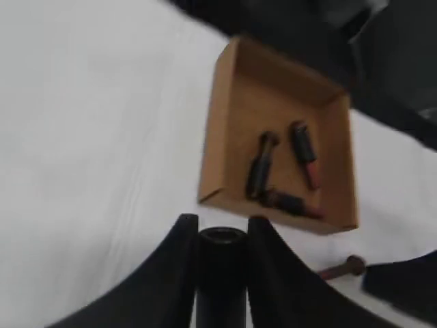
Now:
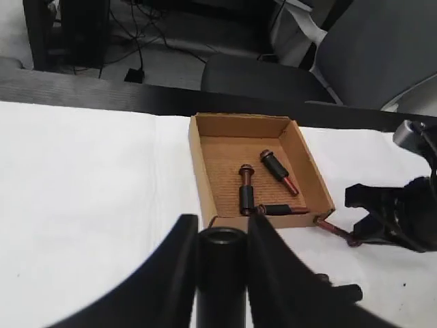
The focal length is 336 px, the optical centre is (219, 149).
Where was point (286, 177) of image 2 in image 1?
[311, 163]
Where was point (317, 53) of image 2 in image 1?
[367, 25]
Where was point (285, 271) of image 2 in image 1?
on the gripper
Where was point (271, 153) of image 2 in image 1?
[305, 127]
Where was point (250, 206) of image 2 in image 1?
[261, 186]
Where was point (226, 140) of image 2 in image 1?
[257, 89]
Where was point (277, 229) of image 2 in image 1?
[281, 224]
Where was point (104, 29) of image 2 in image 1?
out of view
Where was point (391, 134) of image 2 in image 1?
[431, 152]
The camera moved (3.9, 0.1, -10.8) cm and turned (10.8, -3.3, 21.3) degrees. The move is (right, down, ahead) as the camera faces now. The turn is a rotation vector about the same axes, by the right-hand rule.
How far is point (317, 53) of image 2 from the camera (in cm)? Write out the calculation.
Same point in image 1: (367, 25)
Lens distortion: small
Corrected for the turn = (367, 25) rotated by (-10.8, 3.3, -21.3) degrees = (338, 44)
Shift in x = 338 - 317 = 21 px
Pixels from centre = 338 - 219 = 119 px
Depth = (focal length * move right - pixels from centre * move ahead) / shift = (336 * 3.9 - 119 * (-10.8)) / 21 = (1310.4 - (-1285.2)) / 21 = 2595.6 / 21 = 123.6 cm
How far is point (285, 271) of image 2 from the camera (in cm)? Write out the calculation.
Same point in image 1: it moves with the camera, so can't triangulate
Estimated depth: about 8.1 cm
